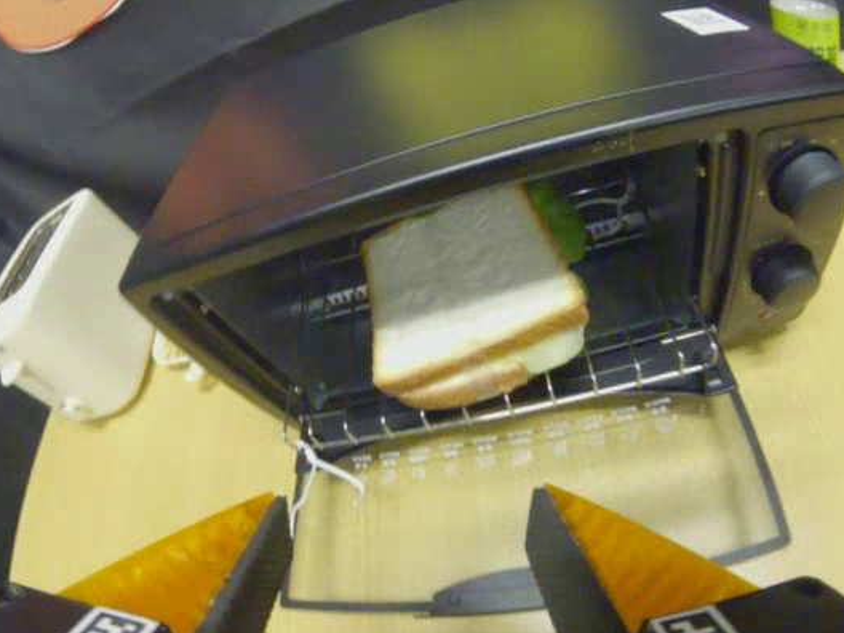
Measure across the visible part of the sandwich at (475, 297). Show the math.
Real span ≈ 9.7 cm
Endpoints: (372, 308), (583, 286)
Span in the image = √((583 − 372)² + (308 − 286)²) = 212 px
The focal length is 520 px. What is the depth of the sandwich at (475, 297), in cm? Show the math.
Distance from the camera = focal length × real span / span in the image = 520 × 9.7 / 212 = 23.8 cm
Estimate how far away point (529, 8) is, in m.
0.27
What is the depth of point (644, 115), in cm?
16.4
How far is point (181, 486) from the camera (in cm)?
37.2
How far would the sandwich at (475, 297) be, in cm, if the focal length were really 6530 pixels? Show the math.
Distance from the camera = focal length × real span / span in the image = 6530 × 9.7 / 212 = 298.8 cm
